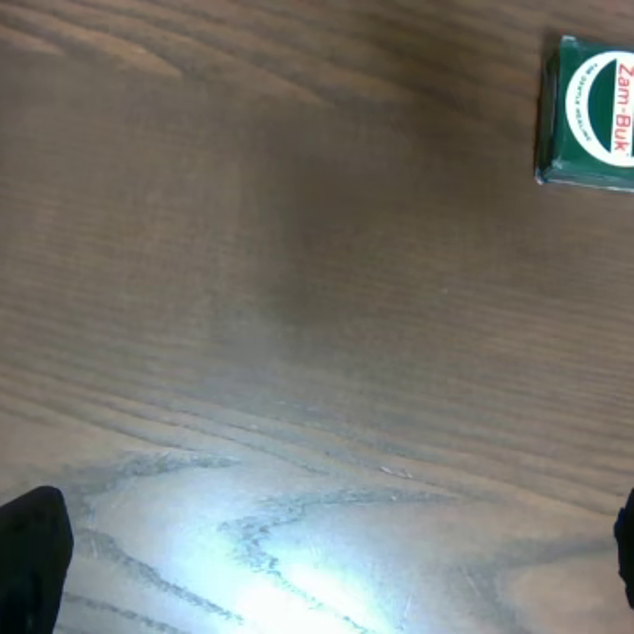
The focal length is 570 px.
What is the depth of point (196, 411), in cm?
27.7
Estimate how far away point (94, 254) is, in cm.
28.1
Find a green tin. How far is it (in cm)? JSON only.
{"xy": [613, 88], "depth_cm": 26.5}
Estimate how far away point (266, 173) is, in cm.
28.6
